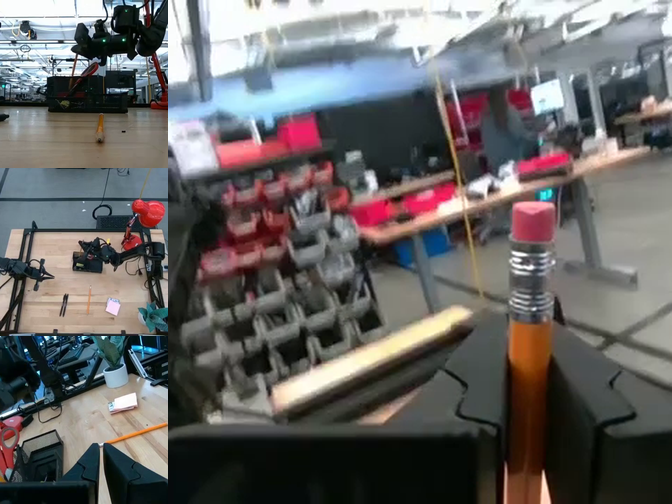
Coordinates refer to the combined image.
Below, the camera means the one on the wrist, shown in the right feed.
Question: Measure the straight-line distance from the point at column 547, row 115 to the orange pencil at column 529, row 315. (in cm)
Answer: 441.3 cm.

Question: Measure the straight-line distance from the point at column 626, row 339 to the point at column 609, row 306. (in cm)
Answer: 38.9 cm.

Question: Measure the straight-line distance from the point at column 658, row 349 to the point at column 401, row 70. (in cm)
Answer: 386.1 cm.

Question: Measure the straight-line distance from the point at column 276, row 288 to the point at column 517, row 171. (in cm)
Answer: 146.1 cm.

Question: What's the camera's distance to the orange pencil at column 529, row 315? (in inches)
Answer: 3.0 in.

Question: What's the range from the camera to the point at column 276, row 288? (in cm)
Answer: 204.1 cm.

